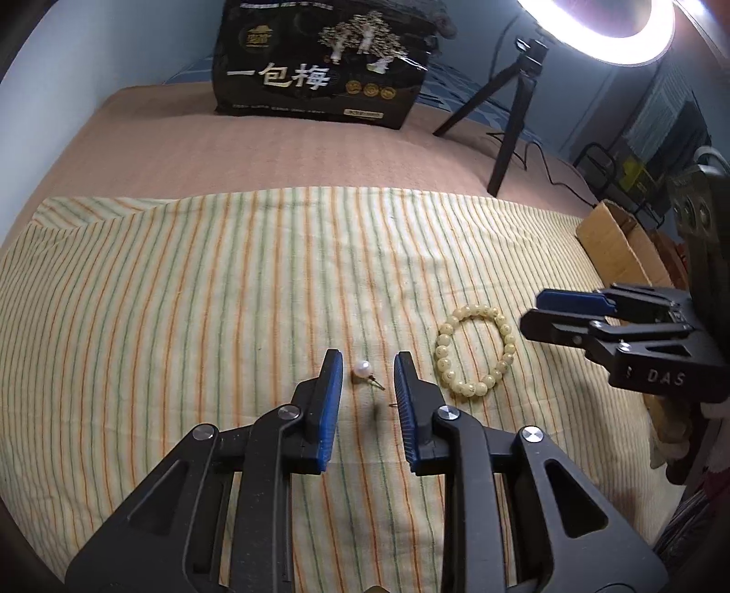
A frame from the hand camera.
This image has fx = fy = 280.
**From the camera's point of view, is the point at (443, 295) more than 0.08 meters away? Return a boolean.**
true

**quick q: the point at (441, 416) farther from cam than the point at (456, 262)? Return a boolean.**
false

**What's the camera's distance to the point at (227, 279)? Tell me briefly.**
Looks like 0.141 meters.

